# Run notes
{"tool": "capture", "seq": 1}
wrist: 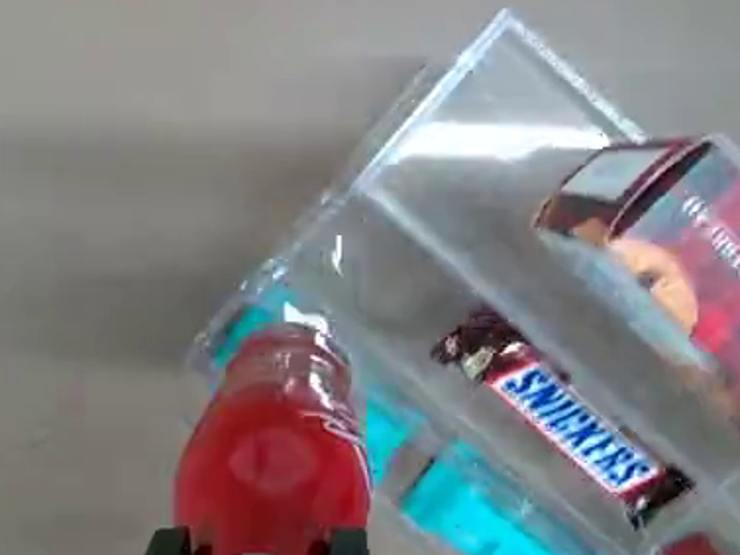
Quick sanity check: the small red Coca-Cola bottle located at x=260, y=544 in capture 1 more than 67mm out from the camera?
Yes.
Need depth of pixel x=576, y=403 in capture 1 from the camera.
371mm.
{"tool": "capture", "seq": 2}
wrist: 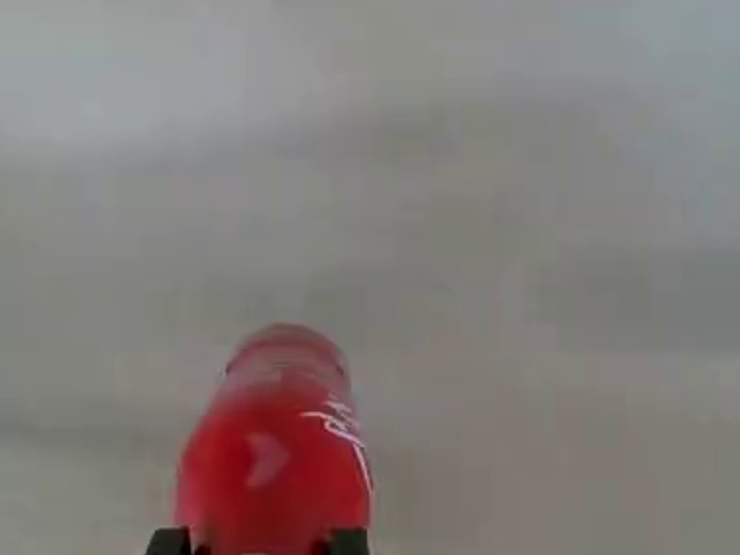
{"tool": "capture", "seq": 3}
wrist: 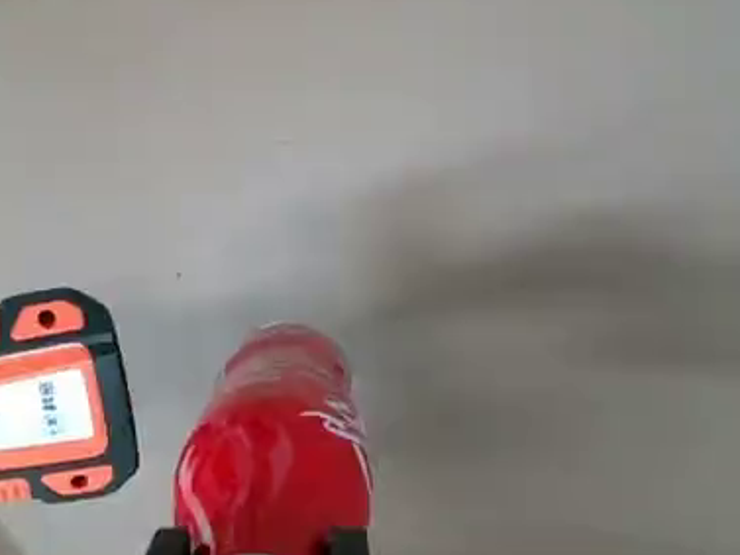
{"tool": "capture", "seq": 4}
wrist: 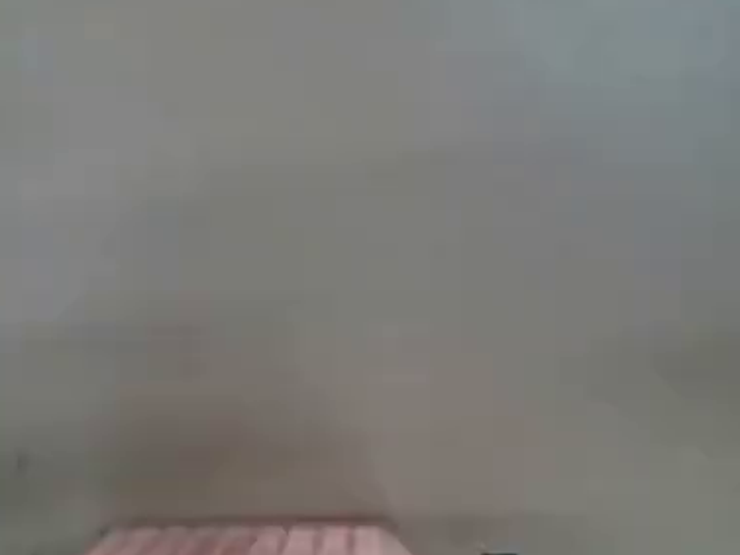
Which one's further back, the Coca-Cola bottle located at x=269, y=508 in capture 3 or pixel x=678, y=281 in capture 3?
Pixel x=678, y=281 in capture 3.
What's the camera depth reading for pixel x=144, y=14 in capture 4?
477mm.
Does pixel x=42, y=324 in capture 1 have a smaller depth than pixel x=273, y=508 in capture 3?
No.
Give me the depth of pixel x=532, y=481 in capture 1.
465mm.
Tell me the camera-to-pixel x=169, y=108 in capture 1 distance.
421mm.
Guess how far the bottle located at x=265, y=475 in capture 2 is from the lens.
167mm.
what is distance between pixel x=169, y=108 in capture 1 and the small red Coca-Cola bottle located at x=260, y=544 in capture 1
322mm.
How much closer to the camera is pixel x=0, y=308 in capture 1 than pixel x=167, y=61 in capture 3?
104mm.
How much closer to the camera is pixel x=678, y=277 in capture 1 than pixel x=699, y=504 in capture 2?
232mm.
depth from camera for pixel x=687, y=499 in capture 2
450mm.
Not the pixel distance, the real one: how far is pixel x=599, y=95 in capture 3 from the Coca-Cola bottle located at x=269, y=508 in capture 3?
307mm.
